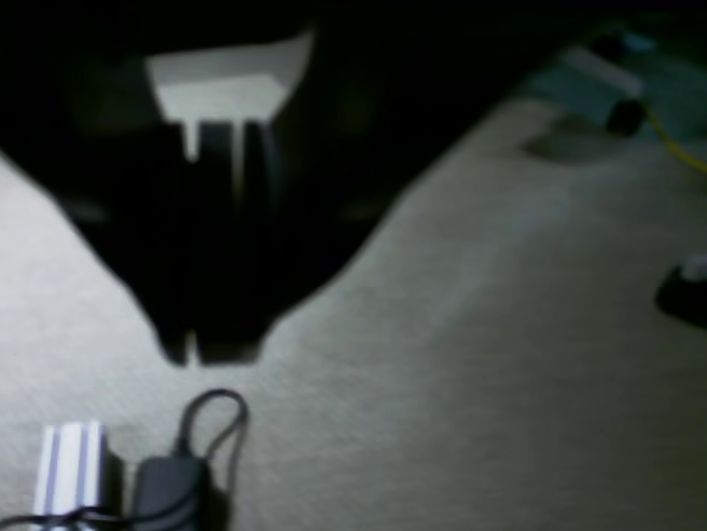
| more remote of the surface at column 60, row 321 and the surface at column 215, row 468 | The surface at column 60, row 321 |
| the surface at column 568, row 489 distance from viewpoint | 695 mm |
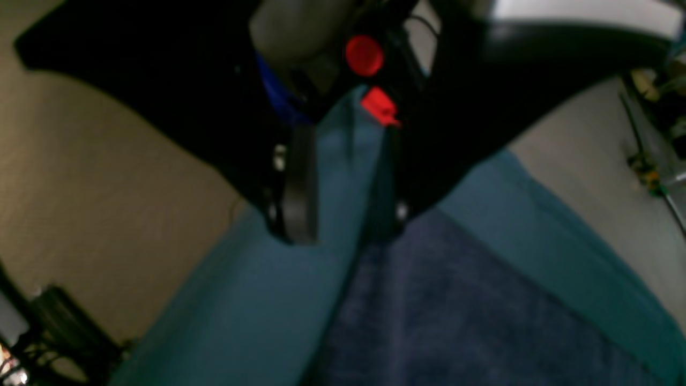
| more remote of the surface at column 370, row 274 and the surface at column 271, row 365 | The surface at column 370, row 274 |
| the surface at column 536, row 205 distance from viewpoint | 250 mm |
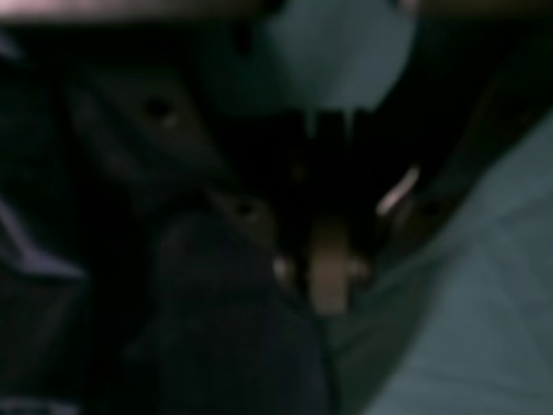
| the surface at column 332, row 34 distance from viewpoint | 190 mm |
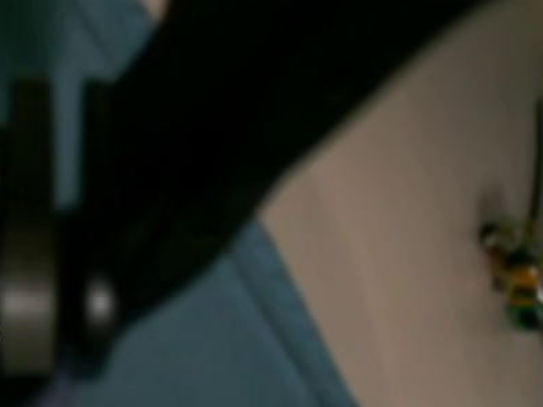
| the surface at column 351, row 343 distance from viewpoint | 375 mm |
